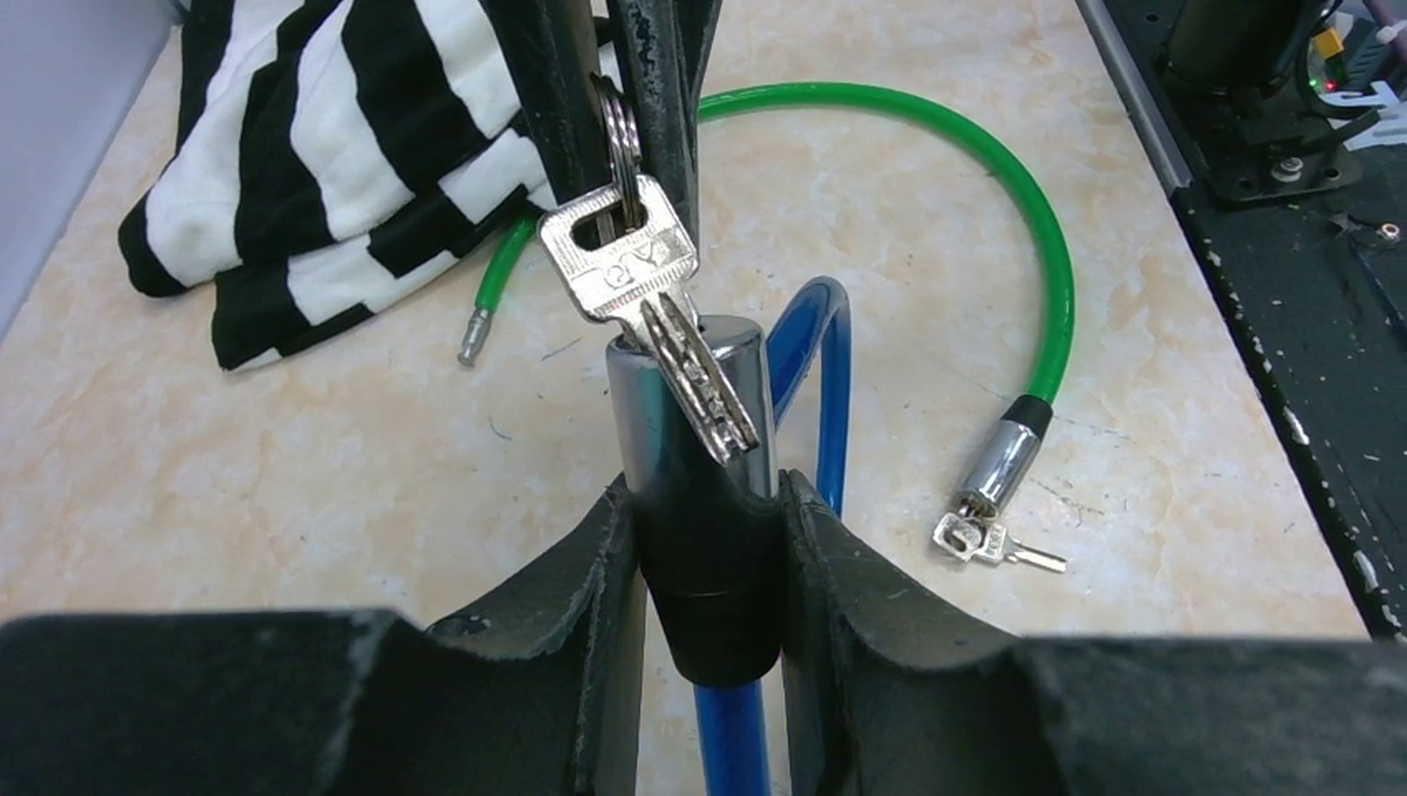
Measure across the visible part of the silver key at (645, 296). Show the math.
Actual size: about 4.1 cm
Edges: (591, 192), (731, 458)
Apparent size = sqrt((731 - 591)^2 + (458 - 192)^2) = 301 px
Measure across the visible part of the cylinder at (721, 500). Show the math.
Actual size: about 2.3 cm
Edges: (631, 511), (775, 495)
Apparent size = sqrt((775 - 631)^2 + (511 - 495)^2) = 145 px
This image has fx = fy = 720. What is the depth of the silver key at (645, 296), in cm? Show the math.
Distance = focal length * actual size / apparent size = 720 * 4.1 / 301 = 9.8 cm
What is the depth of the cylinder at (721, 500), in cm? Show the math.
Distance = focal length * actual size / apparent size = 720 * 2.3 / 145 = 11.4 cm
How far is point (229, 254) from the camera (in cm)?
42.9
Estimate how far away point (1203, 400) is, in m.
0.325
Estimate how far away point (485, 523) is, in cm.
34.4
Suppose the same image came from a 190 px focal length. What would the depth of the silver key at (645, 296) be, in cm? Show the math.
Distance = focal length * actual size / apparent size = 190 * 4.1 / 301 = 2.6 cm
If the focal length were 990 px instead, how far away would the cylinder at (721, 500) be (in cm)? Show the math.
Distance = focal length * actual size / apparent size = 990 * 2.3 / 145 = 15.7 cm
